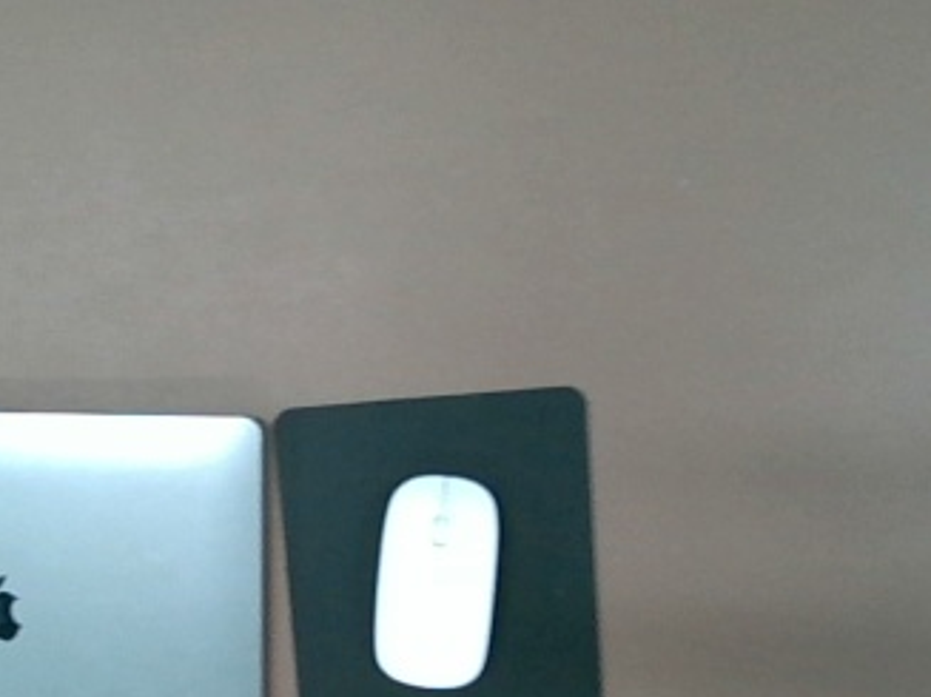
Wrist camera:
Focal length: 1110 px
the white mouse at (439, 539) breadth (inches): 2.3
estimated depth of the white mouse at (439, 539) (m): 0.566
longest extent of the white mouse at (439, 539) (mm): 112
